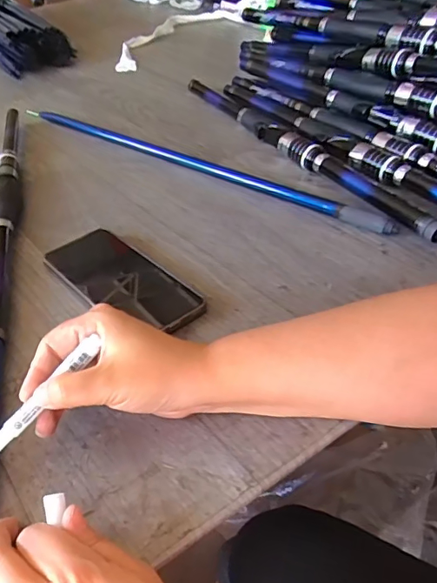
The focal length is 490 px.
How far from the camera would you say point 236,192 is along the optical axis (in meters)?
0.570

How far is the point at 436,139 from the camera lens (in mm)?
584

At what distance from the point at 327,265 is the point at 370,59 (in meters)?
0.327

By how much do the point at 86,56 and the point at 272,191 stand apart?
0.697 m

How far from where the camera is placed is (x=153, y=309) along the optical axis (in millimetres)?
441

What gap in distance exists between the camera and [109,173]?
61.7 cm

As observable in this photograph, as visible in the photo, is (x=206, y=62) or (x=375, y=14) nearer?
(x=375, y=14)

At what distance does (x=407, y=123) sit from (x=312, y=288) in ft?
0.921

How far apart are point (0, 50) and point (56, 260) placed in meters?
0.733

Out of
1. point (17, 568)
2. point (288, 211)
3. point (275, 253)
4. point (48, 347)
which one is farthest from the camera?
point (288, 211)

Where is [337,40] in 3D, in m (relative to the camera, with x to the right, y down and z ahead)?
(0.151, -0.327, 0.716)

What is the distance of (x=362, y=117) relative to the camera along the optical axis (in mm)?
638

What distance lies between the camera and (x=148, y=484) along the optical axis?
0.287 metres

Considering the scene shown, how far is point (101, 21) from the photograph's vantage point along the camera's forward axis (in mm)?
1288

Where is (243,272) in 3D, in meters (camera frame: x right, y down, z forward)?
(0.021, -0.015, 0.456)

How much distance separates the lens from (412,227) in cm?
48.8

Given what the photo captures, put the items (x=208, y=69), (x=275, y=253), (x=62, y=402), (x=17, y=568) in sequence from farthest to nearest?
(x=208, y=69)
(x=275, y=253)
(x=62, y=402)
(x=17, y=568)

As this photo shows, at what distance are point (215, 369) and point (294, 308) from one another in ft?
0.462

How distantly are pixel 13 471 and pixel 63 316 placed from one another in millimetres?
149

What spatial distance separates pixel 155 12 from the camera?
134.6 centimetres

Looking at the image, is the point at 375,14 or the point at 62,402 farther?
the point at 375,14

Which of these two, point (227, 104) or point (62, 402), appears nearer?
point (62, 402)

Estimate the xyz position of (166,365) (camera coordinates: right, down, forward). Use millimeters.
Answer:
(-32, 44, 284)
